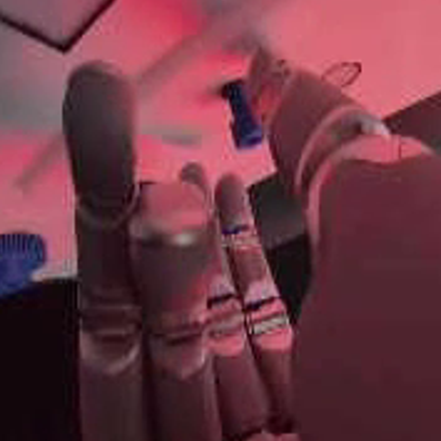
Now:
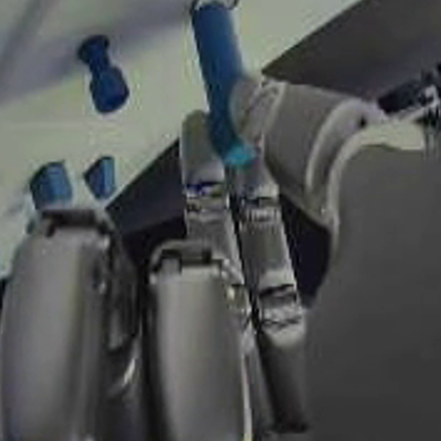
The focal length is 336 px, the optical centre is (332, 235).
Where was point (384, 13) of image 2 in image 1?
out of view
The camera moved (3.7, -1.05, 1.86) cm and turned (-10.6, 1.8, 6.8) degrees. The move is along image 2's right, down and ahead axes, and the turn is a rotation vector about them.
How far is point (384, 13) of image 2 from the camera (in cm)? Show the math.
In image 1: out of view, so can't triangulate
Depth ≈ 25.2 cm
